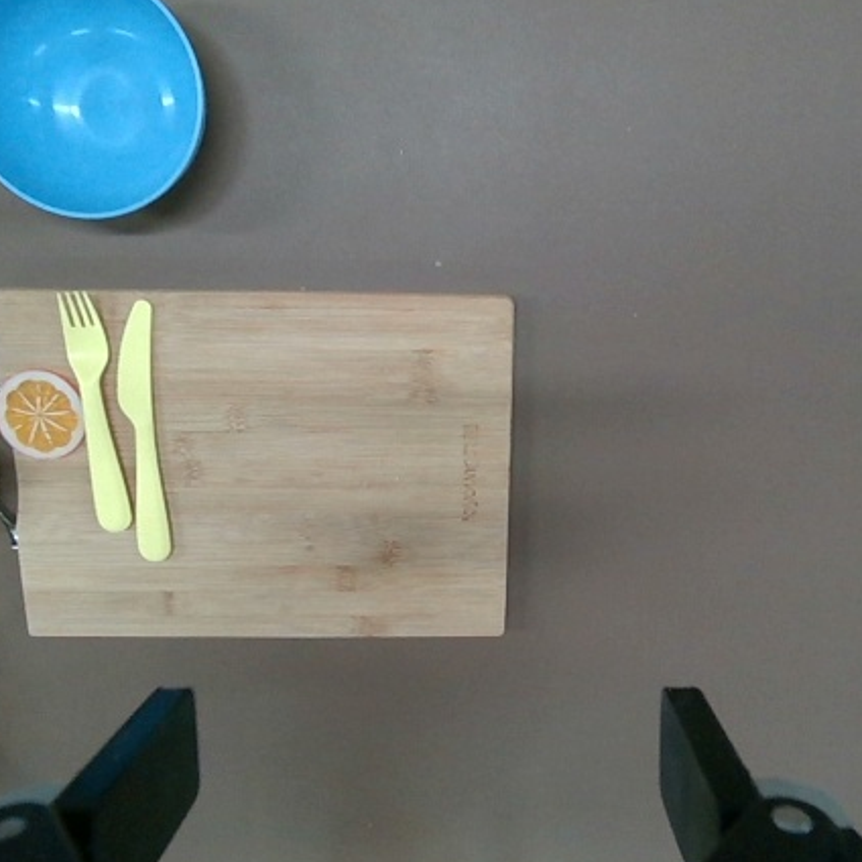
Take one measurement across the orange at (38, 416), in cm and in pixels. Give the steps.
Actual size ~ 5.7 cm
Opposite edges: (38, 371), (38, 458)
Apparent size = 458 - 371 = 87 px
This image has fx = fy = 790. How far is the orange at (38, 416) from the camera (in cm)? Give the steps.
Distance from the camera = focal length * actual size / apparent size = 790 * 5.7 / 87 = 51.8 cm
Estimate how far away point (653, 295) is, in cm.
52.1
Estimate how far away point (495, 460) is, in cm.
52.7
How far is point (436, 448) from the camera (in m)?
0.523
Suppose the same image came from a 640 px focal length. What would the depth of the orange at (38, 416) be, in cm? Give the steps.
Distance from the camera = focal length * actual size / apparent size = 640 * 5.7 / 87 = 41.9 cm
